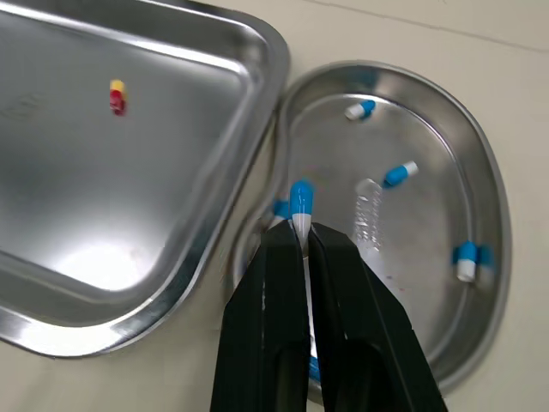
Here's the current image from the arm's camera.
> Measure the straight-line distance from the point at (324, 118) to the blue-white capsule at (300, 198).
approx 10 centimeters
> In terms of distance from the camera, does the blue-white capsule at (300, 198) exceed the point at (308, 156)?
No
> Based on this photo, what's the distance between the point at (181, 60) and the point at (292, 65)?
Roughly 8 centimeters in a straight line.
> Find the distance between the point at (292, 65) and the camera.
About 22 centimeters.
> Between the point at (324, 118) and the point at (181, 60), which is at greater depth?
I think the point at (181, 60).
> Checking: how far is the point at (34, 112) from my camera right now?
About 20 centimeters from the camera.
